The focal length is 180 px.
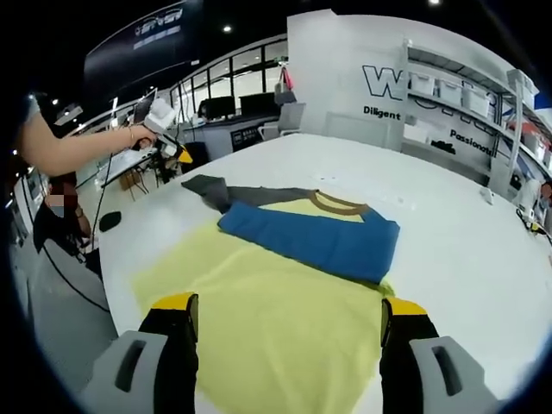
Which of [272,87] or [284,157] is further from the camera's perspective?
[272,87]

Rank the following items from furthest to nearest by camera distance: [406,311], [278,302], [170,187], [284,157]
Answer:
[284,157] → [170,187] → [278,302] → [406,311]

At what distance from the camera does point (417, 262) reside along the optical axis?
238mm

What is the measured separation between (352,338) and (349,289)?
0.070 meters

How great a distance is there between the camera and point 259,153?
0.753m

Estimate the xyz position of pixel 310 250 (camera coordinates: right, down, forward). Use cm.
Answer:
(4.0, 5.6, 27.7)

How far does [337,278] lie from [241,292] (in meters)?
0.130

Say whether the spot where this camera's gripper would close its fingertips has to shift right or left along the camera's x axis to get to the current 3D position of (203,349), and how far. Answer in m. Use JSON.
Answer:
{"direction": "left", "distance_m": 0.104}

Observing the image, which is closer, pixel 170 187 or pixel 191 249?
pixel 191 249

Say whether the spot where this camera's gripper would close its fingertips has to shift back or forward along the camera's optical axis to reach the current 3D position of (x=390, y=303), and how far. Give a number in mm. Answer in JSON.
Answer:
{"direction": "back", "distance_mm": 38}

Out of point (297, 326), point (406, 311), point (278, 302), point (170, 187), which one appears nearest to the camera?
point (406, 311)

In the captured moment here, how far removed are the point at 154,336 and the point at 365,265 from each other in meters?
0.262

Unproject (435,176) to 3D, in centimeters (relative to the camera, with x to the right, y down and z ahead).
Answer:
(62.9, -15.9, 54.9)

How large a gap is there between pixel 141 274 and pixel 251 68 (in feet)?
14.062

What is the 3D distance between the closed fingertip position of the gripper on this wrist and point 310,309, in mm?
94

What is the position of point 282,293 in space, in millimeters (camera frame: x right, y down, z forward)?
(-2, 101, 219)

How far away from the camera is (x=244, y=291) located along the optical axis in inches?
8.69

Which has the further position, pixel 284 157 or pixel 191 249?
pixel 284 157

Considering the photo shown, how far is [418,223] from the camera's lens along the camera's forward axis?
319 mm

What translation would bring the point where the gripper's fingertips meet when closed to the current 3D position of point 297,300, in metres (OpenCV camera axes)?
(0.006, 0.051, 0.081)

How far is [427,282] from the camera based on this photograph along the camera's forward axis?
8.03 inches

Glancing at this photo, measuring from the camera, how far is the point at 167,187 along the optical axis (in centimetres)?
53.1

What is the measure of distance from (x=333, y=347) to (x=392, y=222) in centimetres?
26.2

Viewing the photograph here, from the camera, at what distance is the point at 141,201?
0.469 m

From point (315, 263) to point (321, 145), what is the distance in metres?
0.720

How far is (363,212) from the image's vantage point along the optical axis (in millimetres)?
351

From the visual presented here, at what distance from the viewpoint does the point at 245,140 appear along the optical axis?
2172mm
